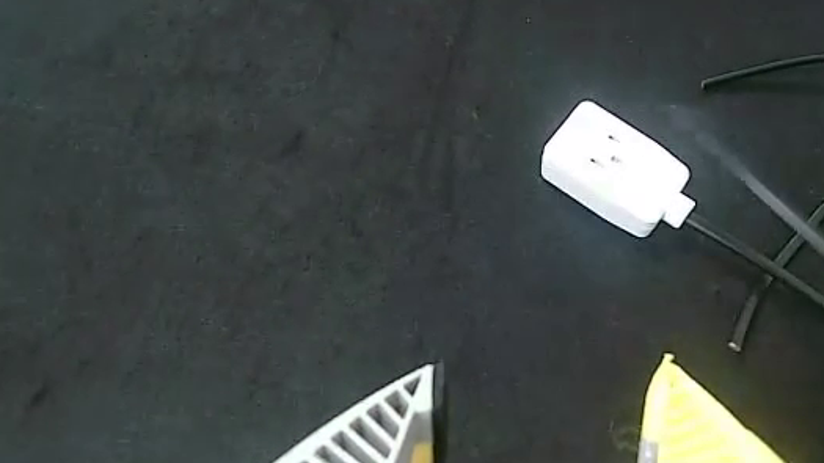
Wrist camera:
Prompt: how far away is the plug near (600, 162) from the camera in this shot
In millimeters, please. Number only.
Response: 255

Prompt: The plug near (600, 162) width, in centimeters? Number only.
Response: 3.2

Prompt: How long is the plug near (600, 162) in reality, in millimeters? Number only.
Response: 55

